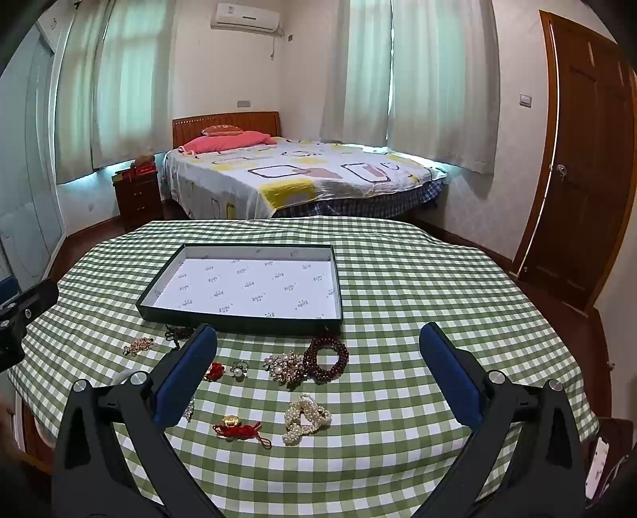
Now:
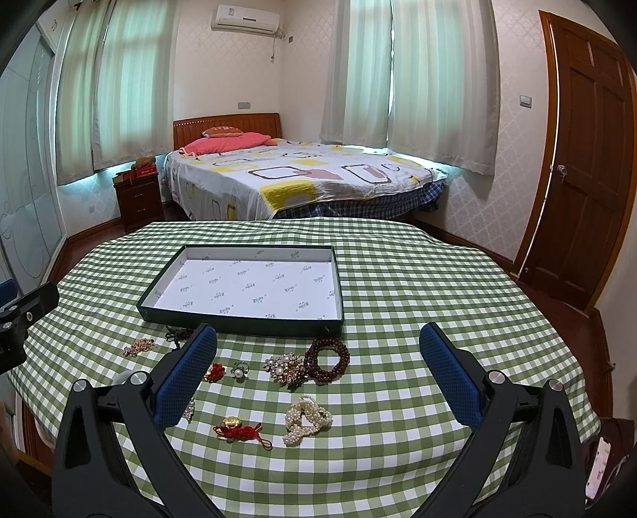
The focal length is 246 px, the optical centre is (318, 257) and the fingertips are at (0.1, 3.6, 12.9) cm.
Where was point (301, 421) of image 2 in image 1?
[301, 420]
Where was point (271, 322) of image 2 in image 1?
[270, 322]
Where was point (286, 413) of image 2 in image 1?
[286, 412]
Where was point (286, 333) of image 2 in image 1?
[286, 332]
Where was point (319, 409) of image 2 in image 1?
[318, 408]
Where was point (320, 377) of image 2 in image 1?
[319, 376]
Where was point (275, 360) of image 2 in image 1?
[274, 359]
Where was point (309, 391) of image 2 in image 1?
[309, 390]
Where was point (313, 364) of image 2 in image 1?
[312, 363]
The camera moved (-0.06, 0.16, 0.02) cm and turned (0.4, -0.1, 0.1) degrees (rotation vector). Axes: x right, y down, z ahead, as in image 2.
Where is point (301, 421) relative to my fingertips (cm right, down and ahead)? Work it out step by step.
Match in image 1: (301, 420)
Lens distortion: too large to triangulate
Depth ≈ 22.6 cm
Right of the camera ≈ -1.8 cm
Down from the camera ≈ 18.1 cm
Offset = (right, down, depth) − fingertips = (-1.8, 18.1, 22.6) − (0.1, 3.6, 12.9) = (-1.9, 14.5, 9.7) cm
Would closing now pinch that exact spot? no
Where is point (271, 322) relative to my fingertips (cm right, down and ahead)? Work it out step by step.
Match in image 1: (270, 322)
Lens distortion: small
With the camera's turn undone = (270, 322) rotated by (-0.4, 0.1, -0.1) degrees = (270, 324)
Disparity in y = 324 − 322 = 2 px, too small to triangulate
Depth ≈ 31.9 cm
Right of the camera ≈ -6.3 cm
Down from the camera ≈ 8.9 cm
Offset = (right, down, depth) − fingertips = (-6.3, 8.9, 31.9) − (0.1, 3.6, 12.9) = (-6.4, 5.3, 19.0) cm
Would closing now pinch that exact spot? no
